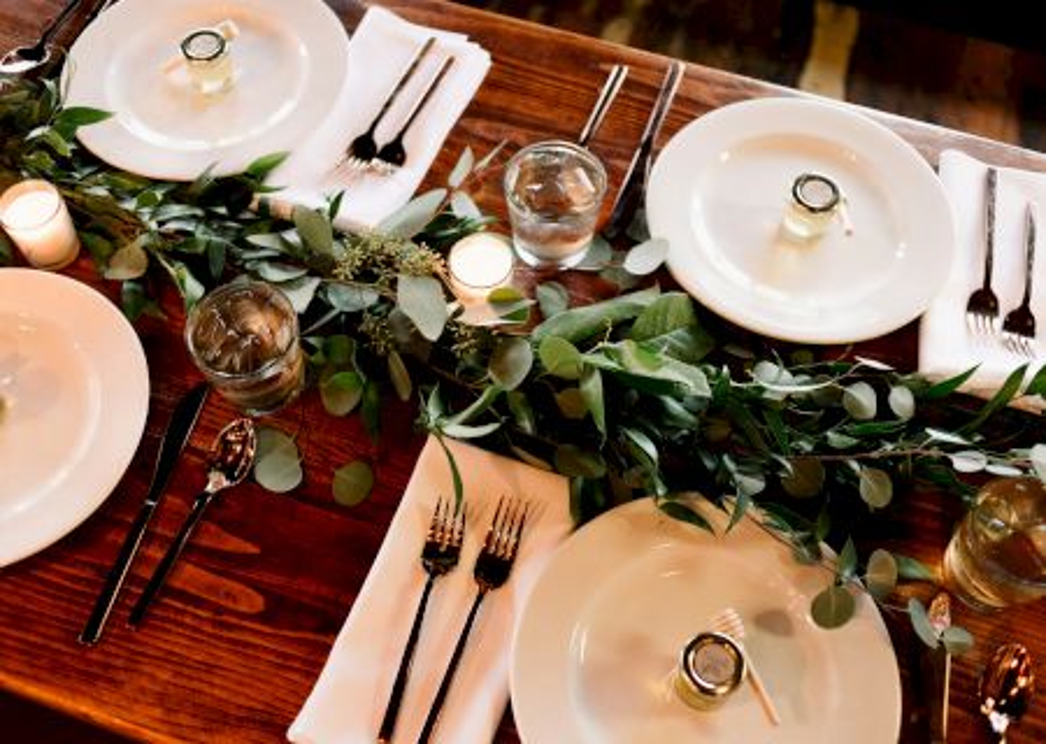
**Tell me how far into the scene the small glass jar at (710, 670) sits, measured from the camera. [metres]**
1.13 metres

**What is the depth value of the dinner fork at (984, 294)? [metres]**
1.30 metres

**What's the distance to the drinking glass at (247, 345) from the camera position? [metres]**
1.25 metres

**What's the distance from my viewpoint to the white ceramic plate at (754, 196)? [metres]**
1.36 metres

